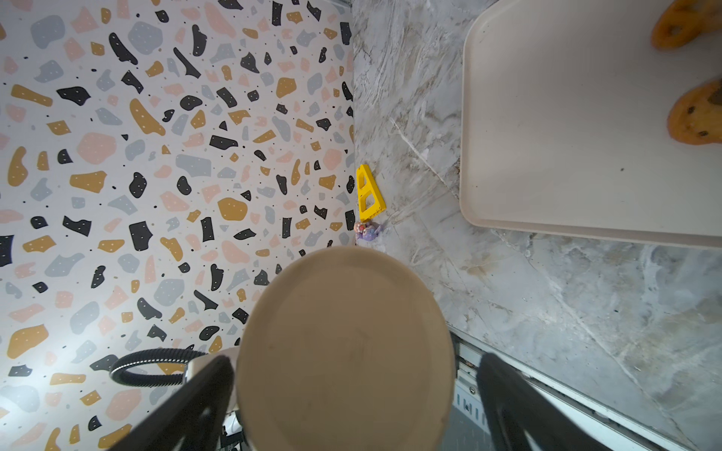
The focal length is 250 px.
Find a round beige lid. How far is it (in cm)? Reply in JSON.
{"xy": [352, 393], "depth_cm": 8.8}
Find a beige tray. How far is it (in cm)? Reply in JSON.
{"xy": [572, 91], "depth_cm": 26.7}
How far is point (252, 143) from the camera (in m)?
0.630
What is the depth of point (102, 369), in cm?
51.8
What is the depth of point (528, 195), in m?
0.310
